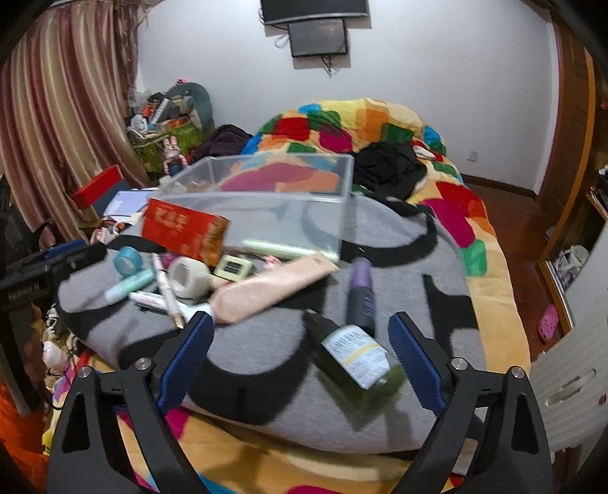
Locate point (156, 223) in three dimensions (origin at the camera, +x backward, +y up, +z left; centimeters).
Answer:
(-25.9, 3.7, 18.1)

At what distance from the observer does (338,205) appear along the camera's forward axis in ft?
0.715

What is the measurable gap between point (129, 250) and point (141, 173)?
1890mm

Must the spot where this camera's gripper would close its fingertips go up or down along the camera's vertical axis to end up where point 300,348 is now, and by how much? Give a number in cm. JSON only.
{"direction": "down", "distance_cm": 3.8}

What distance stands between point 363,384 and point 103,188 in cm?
131.3

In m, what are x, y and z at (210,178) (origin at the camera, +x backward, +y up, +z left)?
(-0.397, 0.137, 0.163)

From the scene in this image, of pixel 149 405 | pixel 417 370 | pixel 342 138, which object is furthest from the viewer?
pixel 342 138

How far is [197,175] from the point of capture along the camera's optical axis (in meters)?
0.361

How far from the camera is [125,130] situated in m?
1.406

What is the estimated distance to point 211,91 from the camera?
60.15 inches

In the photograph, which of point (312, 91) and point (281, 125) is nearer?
point (281, 125)

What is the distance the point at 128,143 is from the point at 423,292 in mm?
2211

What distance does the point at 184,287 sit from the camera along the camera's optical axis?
201mm

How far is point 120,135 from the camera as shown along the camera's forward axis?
4.342 ft

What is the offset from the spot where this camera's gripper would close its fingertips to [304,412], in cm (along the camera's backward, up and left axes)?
(-0.2, -7.1, -0.2)

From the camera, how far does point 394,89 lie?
130.1cm

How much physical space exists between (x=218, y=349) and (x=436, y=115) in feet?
6.434

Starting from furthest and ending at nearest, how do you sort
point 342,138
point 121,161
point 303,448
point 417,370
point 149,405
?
1. point 121,161
2. point 342,138
3. point 303,448
4. point 417,370
5. point 149,405

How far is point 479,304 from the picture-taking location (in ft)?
1.099

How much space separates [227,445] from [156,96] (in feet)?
7.760

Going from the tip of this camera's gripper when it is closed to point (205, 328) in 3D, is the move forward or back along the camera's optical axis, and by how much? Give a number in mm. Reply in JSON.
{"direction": "back", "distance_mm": 33}

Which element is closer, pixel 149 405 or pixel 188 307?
pixel 149 405

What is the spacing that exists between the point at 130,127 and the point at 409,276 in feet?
7.506

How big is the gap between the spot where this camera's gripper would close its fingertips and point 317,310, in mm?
76

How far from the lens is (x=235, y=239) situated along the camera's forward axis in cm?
27.6

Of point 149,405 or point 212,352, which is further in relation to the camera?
point 212,352

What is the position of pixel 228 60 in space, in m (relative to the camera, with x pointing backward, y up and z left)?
(-1.336, 1.516, 0.558)
